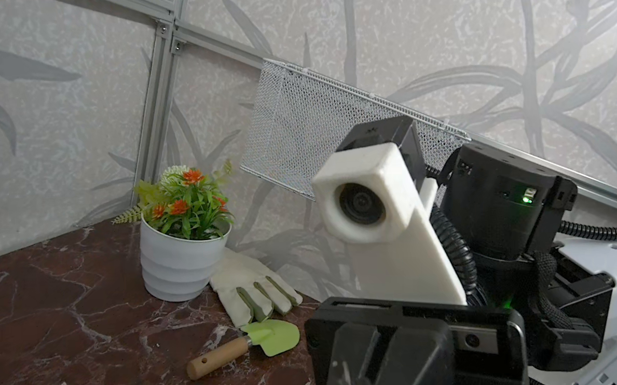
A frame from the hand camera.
The photo places the point at (75,310) at a depth of 512 mm.
Out of the point at (323,86) and the point at (525,382), the one further from the camera is the point at (323,86).
Measured from the camera, the point at (242,236) is 787 mm away.
Along the camera's viewing axis, the point at (522,94) is 550 mm out.
